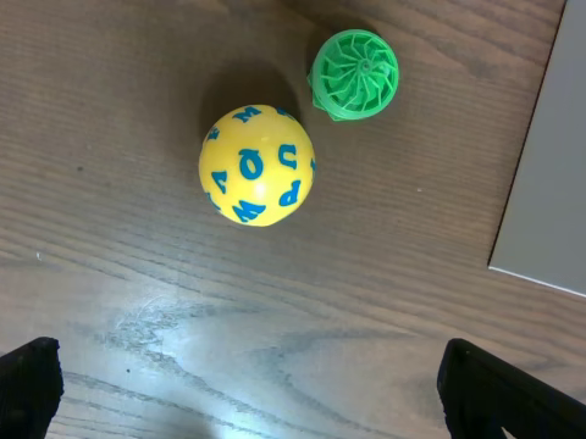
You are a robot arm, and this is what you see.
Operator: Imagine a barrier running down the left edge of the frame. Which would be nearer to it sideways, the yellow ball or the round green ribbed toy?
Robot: the yellow ball
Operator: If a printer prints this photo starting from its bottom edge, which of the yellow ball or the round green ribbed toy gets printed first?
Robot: the yellow ball
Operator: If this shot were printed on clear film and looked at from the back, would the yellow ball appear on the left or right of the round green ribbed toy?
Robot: right
